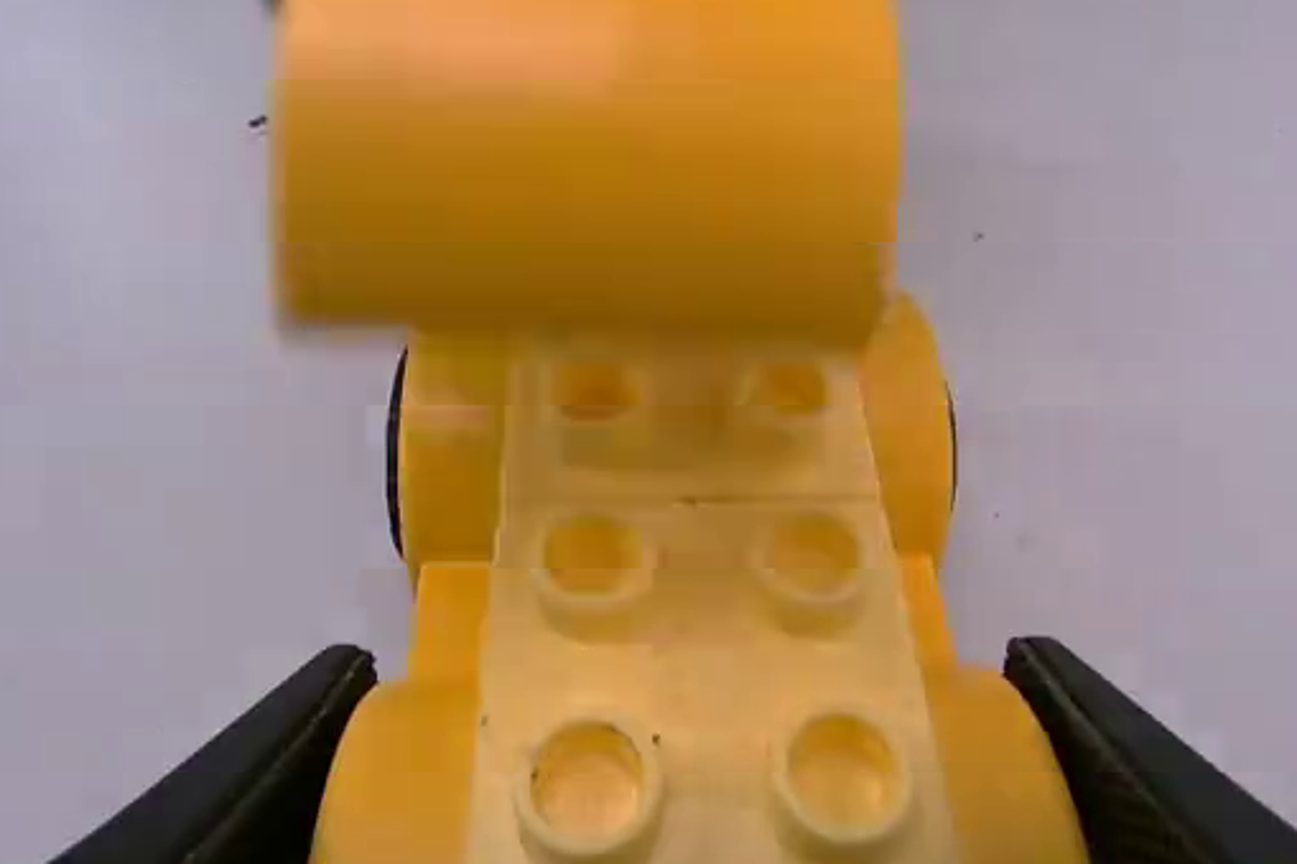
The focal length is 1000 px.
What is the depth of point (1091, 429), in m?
0.14
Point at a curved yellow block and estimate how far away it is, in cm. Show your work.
Pixel: (587, 87)
Endpoints: (279, 30), (898, 53)
Size in pixels = sqrt((898 - 279)^2 + (53 - 30)^2) = 619 px
Physical size ≈ 3.4 cm
Depth = focal length * physical size / size in pixels = 1000 * 3.4 / 619 = 5.5 cm
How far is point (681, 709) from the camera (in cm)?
6.9
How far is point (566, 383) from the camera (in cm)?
8.6
